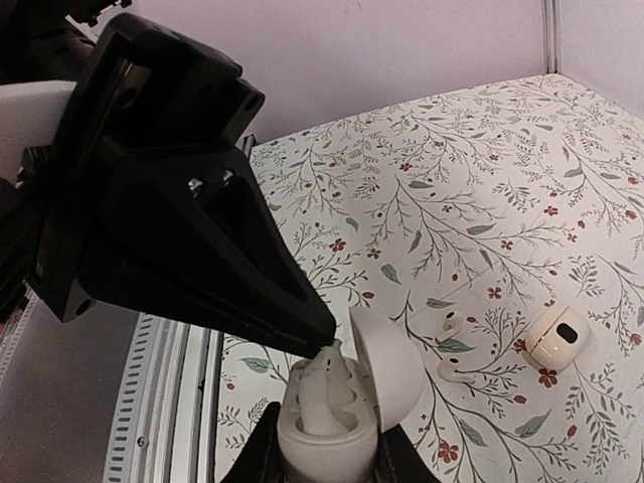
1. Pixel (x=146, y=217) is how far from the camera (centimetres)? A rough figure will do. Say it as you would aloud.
Eight centimetres.
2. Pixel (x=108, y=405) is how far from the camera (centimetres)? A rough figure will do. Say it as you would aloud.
Thirty centimetres.
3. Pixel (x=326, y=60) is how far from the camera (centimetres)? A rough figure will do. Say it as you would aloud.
Sixty-two centimetres.
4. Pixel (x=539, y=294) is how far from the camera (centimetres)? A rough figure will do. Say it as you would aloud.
Twenty-six centimetres.
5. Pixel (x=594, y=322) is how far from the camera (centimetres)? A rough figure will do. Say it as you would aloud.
Twenty-two centimetres.
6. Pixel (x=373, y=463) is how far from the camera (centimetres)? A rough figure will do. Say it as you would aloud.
Seven centimetres.
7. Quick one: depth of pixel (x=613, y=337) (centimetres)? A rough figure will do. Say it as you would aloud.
Twenty-one centimetres.
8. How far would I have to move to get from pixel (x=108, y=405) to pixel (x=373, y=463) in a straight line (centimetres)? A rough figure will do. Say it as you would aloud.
Thirty-seven centimetres.
